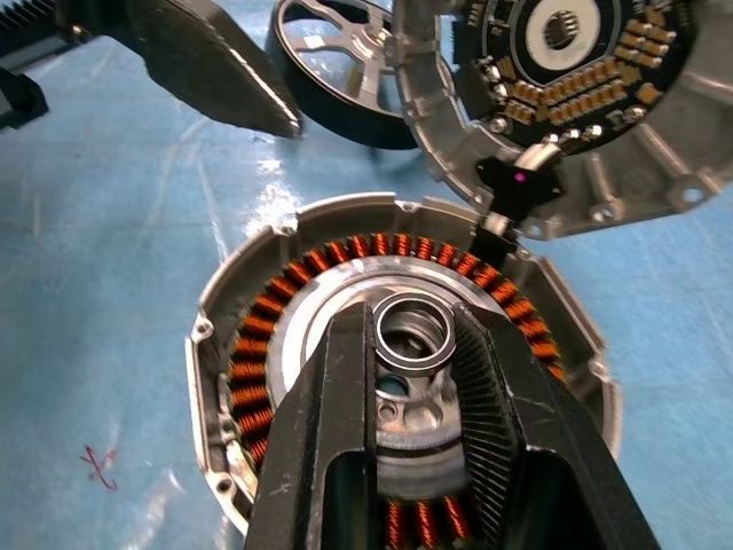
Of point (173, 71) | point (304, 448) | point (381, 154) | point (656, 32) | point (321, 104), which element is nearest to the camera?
point (304, 448)

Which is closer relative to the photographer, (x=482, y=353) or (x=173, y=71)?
(x=482, y=353)

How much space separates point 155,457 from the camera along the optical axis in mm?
113

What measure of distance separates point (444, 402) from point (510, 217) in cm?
5.2

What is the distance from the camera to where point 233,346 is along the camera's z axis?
0.106 metres

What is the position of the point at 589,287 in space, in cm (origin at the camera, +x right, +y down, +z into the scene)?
(8.0, 0.2, 15.6)

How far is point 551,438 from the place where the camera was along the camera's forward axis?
0.059 metres

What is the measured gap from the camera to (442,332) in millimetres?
103

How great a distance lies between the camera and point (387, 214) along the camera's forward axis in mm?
124

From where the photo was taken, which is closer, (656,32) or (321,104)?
(656,32)

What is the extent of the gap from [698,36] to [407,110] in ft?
0.221

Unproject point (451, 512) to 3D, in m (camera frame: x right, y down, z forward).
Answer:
(0.017, 0.044, 0.085)

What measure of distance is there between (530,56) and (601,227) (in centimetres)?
4.3

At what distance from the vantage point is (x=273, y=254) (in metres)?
0.117

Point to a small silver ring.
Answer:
(415, 335)

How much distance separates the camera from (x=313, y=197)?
0.169m

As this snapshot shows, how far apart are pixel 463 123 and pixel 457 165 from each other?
1.1 cm

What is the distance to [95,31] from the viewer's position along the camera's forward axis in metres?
0.106
